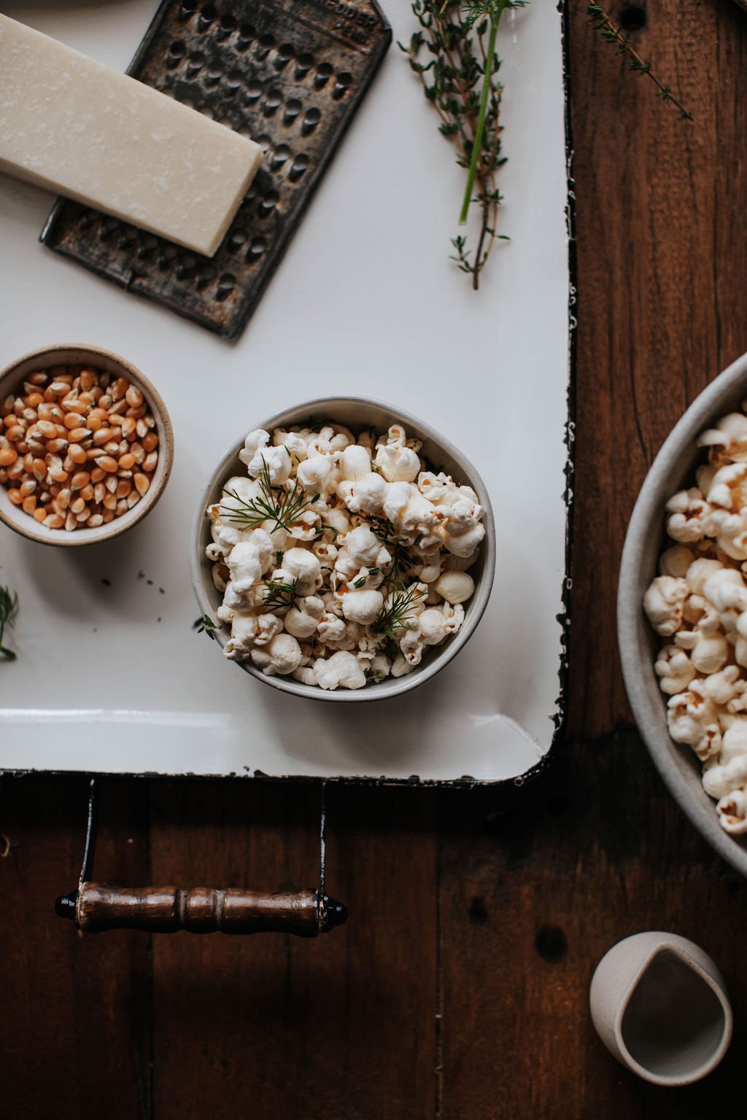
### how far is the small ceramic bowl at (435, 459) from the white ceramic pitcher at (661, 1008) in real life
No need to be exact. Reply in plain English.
267 millimeters or so.

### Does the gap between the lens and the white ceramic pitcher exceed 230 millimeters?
yes

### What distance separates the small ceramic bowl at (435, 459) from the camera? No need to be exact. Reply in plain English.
Around 474 millimeters.

